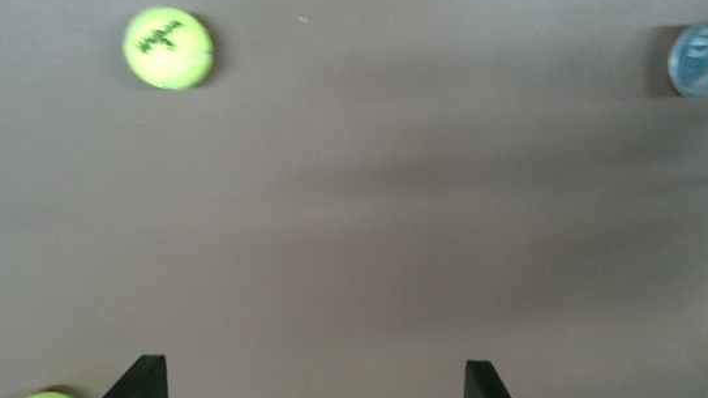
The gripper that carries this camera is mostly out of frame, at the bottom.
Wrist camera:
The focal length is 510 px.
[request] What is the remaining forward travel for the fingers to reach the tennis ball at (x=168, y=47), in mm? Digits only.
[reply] 260
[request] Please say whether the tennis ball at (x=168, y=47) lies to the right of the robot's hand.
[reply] nope
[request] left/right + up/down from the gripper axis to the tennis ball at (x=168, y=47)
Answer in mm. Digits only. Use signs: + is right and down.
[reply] -136, -162
